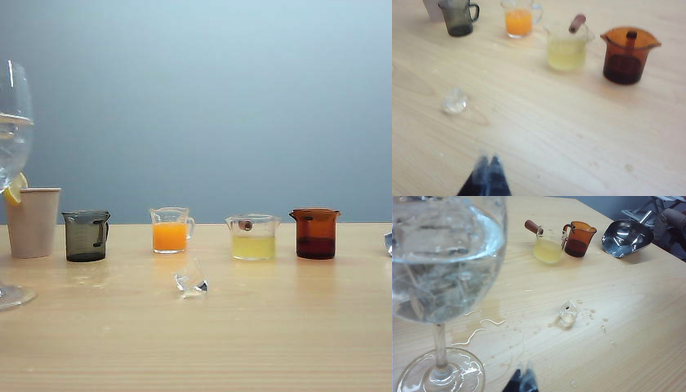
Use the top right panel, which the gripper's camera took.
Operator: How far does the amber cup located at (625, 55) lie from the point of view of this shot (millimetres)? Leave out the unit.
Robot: 312
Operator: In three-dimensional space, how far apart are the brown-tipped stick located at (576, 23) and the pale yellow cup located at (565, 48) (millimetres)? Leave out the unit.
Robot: 60
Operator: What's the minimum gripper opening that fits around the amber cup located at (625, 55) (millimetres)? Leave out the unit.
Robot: 60
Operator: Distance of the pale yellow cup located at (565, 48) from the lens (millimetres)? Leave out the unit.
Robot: 361
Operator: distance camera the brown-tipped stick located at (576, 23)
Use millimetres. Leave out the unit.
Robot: 397
